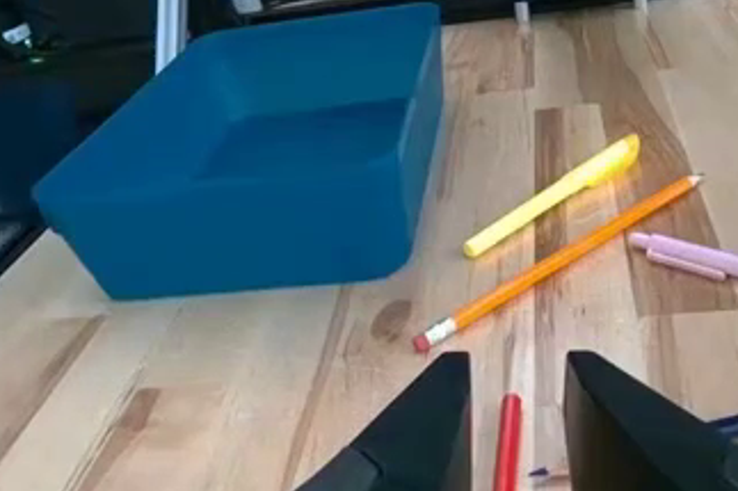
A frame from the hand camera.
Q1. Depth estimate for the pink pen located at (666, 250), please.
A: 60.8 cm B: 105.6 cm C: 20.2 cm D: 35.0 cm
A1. D

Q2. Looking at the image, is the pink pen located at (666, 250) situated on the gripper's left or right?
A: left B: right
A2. B

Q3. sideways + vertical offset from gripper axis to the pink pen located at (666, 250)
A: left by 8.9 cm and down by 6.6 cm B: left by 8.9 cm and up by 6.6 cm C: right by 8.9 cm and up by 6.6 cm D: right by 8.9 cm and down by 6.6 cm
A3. D

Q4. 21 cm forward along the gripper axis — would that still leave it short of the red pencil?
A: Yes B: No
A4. B

